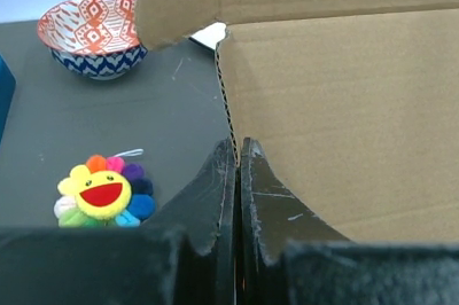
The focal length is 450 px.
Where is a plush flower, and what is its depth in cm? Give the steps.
Pixel: (107, 190)
Endpoints: (59, 190), (153, 190)
Size in pixels = 153 - 59 = 94 px
True size ≈ 6.9 cm
Depth = focal length × true size / size in pixels = 450 × 6.9 / 94 = 33.0 cm
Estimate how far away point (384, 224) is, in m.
0.178
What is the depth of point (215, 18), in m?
0.166
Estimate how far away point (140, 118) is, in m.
0.422
